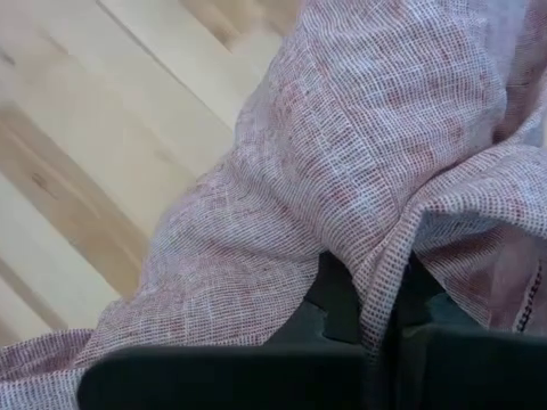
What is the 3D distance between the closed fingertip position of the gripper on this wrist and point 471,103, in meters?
0.066

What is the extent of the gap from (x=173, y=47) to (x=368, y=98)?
0.225 meters

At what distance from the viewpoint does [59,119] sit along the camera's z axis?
274mm

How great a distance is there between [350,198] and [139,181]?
0.208 m

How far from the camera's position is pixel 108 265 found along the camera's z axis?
0.260 metres

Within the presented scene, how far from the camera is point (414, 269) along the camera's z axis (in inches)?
3.30

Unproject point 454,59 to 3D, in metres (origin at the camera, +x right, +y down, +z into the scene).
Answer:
(0.057, -0.046, 0.110)

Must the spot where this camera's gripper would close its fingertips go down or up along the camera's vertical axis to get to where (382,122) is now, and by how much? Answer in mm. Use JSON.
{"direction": "up", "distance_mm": 43}

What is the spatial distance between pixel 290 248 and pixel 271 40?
0.226 m

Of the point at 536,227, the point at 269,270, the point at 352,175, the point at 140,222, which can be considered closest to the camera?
the point at 536,227

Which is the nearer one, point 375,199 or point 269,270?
point 375,199

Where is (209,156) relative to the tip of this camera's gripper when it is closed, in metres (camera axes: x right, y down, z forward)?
(-0.068, -0.054, 0.168)

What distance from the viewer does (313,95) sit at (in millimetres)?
111

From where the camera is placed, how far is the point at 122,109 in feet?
0.911

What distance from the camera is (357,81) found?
0.354 ft

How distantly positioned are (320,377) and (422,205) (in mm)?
58

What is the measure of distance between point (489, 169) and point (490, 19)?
6.8cm

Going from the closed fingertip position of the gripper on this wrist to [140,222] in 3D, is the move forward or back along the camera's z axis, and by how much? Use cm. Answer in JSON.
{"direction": "forward", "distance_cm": 15.8}

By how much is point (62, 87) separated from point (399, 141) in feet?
0.868

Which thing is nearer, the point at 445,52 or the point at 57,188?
the point at 445,52

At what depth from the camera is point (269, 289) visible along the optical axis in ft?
0.389

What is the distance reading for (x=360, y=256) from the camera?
3.62 inches

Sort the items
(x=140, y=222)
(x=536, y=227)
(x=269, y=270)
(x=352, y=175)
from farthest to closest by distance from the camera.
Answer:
(x=140, y=222) > (x=269, y=270) > (x=352, y=175) > (x=536, y=227)

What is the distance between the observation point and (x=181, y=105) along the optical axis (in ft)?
0.920

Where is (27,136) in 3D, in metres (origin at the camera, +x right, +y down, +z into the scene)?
(-0.168, -0.048, 0.271)

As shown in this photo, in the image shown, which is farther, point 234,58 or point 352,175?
point 234,58

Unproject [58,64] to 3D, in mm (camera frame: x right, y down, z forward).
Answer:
(-153, -101, 281)
